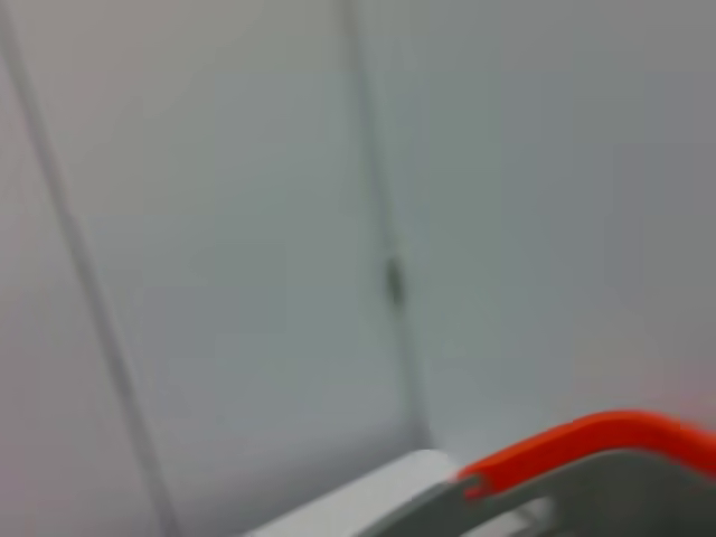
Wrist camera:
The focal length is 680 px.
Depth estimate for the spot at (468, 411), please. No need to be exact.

705 mm.

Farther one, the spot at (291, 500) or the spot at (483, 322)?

The spot at (291, 500).

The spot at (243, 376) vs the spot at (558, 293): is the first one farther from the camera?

Yes.

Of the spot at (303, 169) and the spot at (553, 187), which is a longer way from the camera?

The spot at (303, 169).

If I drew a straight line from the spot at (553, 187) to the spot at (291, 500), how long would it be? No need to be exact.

487 mm.

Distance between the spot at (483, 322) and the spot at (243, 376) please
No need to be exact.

269 mm.

